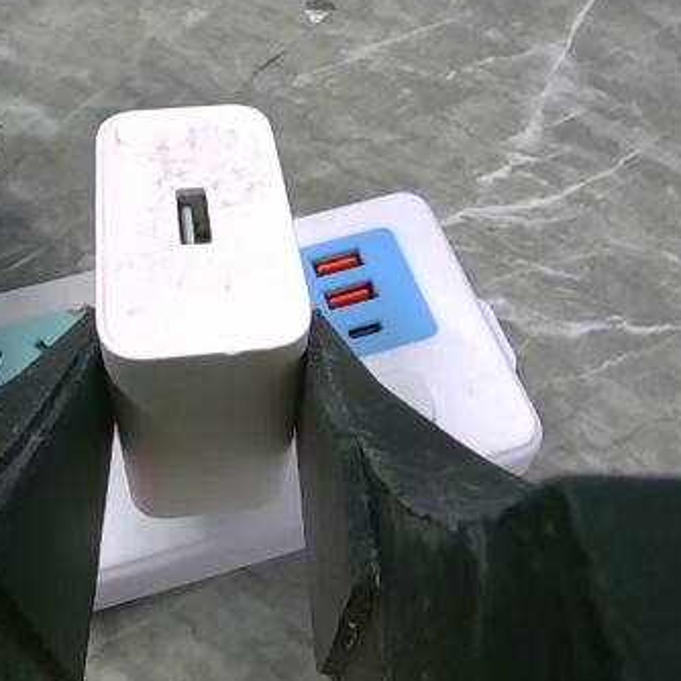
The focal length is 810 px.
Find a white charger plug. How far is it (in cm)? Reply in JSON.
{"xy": [198, 288], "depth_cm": 12.0}
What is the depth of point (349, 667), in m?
0.072
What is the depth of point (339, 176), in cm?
26.4
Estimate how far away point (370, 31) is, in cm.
30.2
